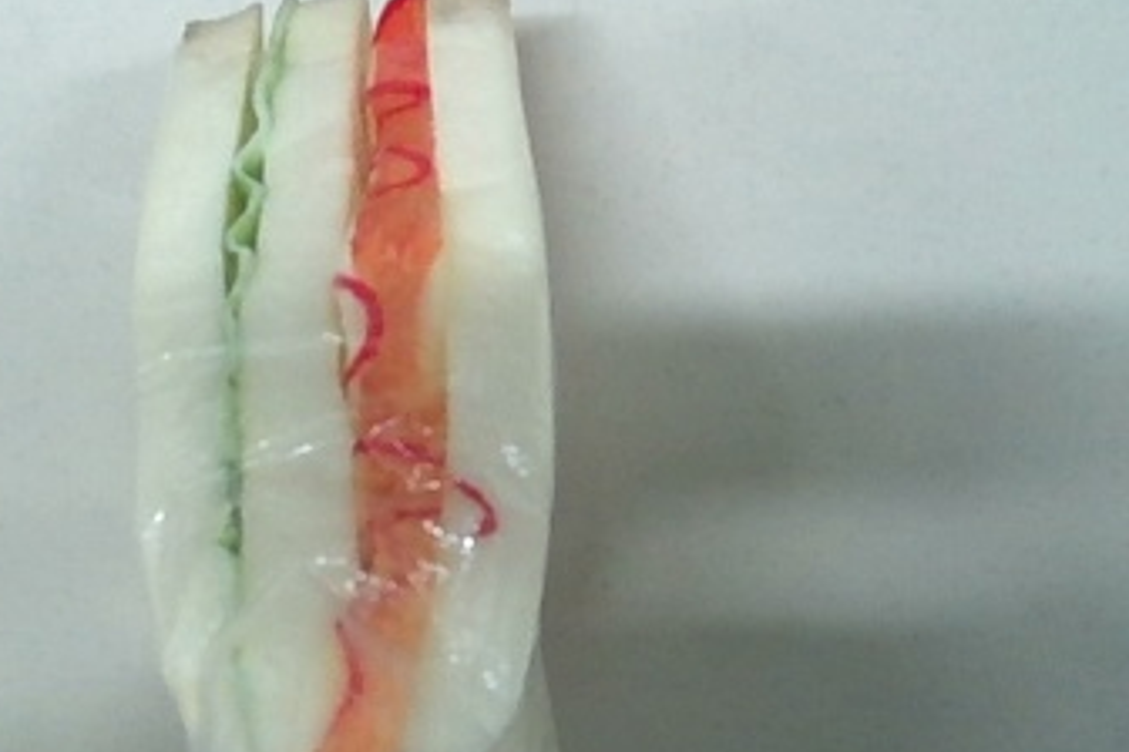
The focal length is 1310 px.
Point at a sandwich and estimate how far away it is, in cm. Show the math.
Pixel: (354, 508)
Edge pixels: (139, 514), (548, 507)
Span in the image = √((548 - 139)² + (514 - 507)²) = 409 px
Physical span ≈ 4.5 cm
Distance from the camera = focal length × physical span / span in the image = 1310 × 4.5 / 409 = 14.4 cm
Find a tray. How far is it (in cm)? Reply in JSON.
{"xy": [1036, 172], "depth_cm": 21.5}
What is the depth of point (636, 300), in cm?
22.1
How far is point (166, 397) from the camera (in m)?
0.15
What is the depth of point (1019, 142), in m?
0.21
